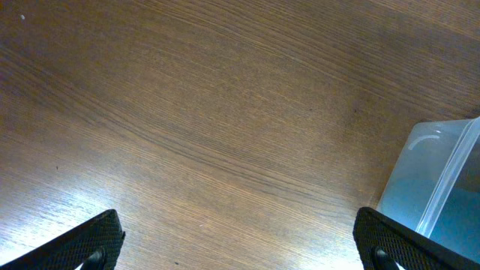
If the gripper moves 5 cm in the direction it points, is it still short of the container seen at (x=430, y=197), or not?
(a) No (b) Yes
Answer:
(b) Yes
left/right distance from the fingertips to the container seen at (x=430, y=197)
(a) 16.7 cm to the right (b) 16.7 cm to the left
Answer:
(a) 16.7 cm to the right
